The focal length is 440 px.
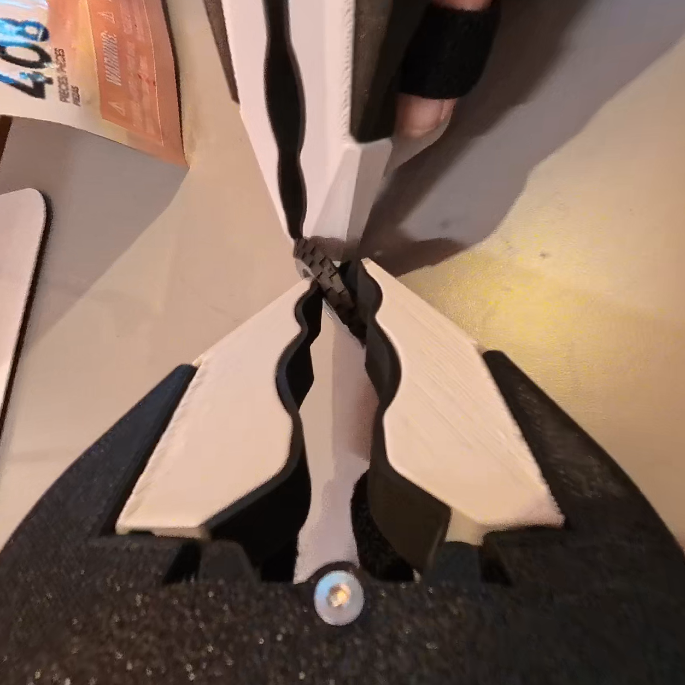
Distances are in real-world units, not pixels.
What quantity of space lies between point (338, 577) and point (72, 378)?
22.9 cm

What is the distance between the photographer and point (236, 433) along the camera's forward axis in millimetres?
78

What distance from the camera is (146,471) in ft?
0.24

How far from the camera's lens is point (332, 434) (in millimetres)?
166

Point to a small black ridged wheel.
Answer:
(331, 281)

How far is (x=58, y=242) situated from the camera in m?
0.26

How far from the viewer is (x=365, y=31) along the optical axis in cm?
9.2

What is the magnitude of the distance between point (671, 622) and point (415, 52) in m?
0.12

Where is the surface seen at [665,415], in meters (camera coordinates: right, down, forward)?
(0.089, 0.019, 0.122)

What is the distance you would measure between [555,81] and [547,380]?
105 millimetres

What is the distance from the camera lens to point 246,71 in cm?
13.5

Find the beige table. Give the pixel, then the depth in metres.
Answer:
(647,331), 0.127 metres

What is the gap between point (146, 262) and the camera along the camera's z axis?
227mm

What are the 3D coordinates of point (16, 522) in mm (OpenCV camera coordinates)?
(-167, 91, 235)

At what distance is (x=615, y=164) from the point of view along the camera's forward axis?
137 mm

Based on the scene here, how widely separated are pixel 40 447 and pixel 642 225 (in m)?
0.29
